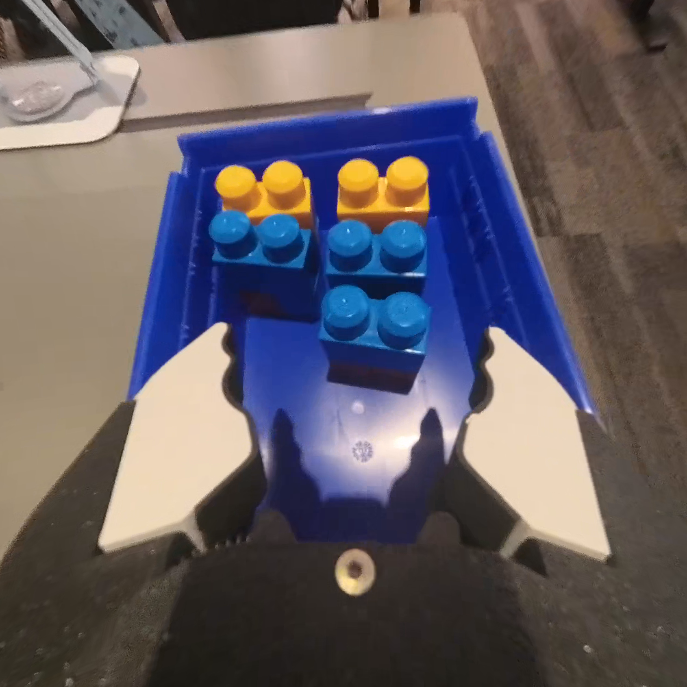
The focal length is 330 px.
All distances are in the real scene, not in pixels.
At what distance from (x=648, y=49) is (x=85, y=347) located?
7.928 ft

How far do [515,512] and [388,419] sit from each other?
189 millimetres

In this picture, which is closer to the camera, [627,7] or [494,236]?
[494,236]

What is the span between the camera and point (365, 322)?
0.19m

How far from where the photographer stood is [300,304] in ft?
0.87

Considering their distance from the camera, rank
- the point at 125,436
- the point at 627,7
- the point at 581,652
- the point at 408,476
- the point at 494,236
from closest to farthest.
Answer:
the point at 581,652
the point at 125,436
the point at 494,236
the point at 408,476
the point at 627,7

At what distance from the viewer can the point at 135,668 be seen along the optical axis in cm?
4.1

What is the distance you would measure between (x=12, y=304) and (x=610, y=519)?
46.0 cm

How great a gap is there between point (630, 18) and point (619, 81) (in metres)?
0.50

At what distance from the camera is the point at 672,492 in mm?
814

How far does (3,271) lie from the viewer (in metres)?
0.35

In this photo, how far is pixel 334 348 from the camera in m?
0.21

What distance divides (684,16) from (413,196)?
2.54 meters

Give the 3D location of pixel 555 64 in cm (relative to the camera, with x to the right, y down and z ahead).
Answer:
(99.0, -129.5, 148.0)

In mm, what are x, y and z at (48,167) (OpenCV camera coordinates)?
(-342, -206, 401)

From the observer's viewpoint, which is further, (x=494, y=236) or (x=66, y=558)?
(x=494, y=236)

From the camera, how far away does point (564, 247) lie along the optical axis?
1.12 m

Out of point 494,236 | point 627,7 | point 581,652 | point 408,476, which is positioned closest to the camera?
point 581,652

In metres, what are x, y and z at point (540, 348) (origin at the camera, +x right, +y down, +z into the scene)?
(0.104, 0.002, 0.167)

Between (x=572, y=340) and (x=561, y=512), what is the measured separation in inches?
45.52

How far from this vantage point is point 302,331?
281mm

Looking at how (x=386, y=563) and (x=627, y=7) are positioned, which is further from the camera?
(x=627, y=7)

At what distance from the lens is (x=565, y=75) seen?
144.5 cm
